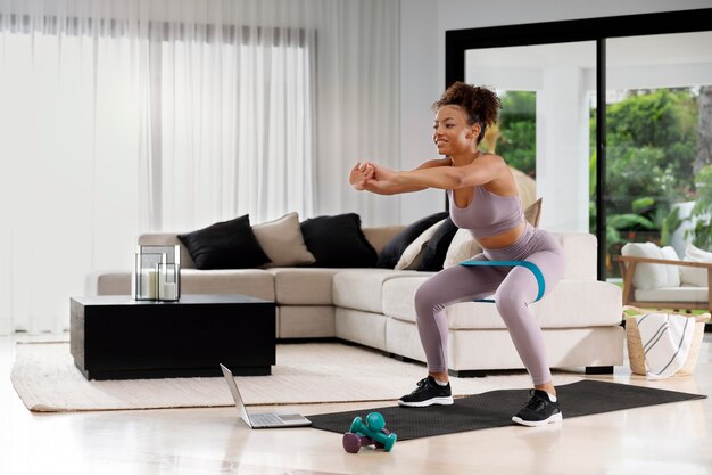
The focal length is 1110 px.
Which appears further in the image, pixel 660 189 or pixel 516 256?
pixel 660 189

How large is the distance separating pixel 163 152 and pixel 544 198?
283 centimetres

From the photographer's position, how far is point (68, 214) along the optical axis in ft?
26.1

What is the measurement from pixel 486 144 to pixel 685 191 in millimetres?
1509

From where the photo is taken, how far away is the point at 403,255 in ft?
21.9

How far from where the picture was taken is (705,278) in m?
7.62

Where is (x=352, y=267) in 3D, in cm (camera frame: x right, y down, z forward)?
(-3, 20, 739)

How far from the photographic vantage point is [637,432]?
12.1 feet

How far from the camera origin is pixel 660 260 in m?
7.75

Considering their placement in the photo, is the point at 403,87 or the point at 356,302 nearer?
the point at 356,302

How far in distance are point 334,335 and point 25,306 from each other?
2.38m

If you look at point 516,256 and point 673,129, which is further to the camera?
point 673,129

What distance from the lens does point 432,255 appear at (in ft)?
20.9

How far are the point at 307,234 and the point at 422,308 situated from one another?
3.59 metres

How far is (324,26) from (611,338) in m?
4.18

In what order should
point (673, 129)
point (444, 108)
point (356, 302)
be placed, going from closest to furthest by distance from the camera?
point (444, 108) → point (356, 302) → point (673, 129)

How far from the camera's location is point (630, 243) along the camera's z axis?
25.8 feet

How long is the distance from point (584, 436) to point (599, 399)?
841mm

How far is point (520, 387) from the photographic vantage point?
186 inches

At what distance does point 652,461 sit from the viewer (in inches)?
125

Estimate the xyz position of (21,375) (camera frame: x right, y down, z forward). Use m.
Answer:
(-1.52, 0.62, 5.01)

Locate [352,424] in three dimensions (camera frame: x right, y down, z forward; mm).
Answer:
(-13, 597, 3539)

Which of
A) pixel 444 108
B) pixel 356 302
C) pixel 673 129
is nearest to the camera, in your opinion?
pixel 444 108
